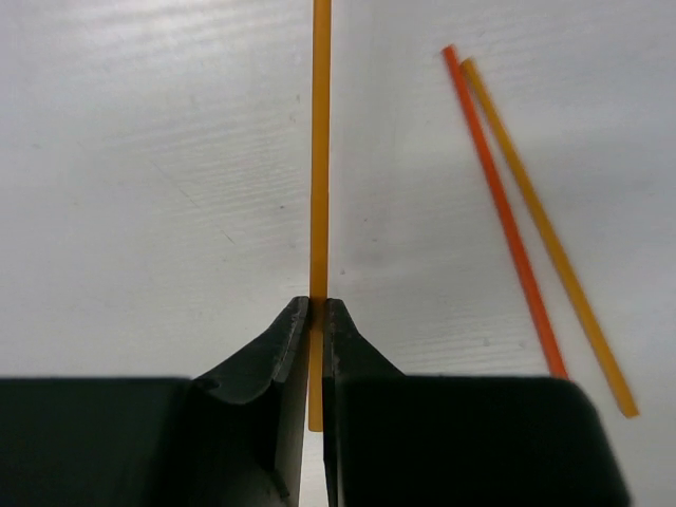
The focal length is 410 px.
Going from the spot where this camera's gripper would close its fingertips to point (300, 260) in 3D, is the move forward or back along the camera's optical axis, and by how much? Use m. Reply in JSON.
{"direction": "forward", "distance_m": 0.039}

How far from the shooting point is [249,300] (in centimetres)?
19.5

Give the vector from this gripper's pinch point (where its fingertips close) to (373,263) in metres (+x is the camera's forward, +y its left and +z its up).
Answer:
(0.038, -0.023, 0.015)

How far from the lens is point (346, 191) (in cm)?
17.7

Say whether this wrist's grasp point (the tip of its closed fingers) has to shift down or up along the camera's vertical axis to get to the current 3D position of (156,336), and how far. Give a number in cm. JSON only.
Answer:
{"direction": "down", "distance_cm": 2.1}

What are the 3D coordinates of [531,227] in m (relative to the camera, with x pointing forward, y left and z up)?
(0.181, -0.087, 0.014)

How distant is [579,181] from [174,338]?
199 millimetres

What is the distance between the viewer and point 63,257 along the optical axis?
0.189 m

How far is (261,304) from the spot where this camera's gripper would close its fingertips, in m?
0.055

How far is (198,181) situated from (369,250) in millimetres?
80

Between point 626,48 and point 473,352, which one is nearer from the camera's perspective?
point 626,48

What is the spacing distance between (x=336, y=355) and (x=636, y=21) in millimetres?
172

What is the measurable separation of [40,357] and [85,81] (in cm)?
13.7

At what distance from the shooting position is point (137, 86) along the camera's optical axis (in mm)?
164

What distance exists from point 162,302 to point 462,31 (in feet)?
0.570

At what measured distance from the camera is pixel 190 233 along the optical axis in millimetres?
184

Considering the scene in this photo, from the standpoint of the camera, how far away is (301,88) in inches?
6.44

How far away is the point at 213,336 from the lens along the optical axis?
201 millimetres

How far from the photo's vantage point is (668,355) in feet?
0.664

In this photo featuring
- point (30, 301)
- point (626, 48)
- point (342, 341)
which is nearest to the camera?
point (342, 341)

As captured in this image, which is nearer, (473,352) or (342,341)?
(342,341)

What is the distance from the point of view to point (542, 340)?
0.199 metres

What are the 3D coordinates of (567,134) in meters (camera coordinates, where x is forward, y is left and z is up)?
(0.168, -0.096, 0.052)

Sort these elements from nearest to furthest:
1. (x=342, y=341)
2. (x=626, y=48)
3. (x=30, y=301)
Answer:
1. (x=342, y=341)
2. (x=626, y=48)
3. (x=30, y=301)

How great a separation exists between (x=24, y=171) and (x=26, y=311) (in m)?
0.069

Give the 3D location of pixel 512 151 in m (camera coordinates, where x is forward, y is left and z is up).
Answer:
(0.170, -0.074, 0.045)

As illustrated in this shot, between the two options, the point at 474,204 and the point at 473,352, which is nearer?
the point at 474,204
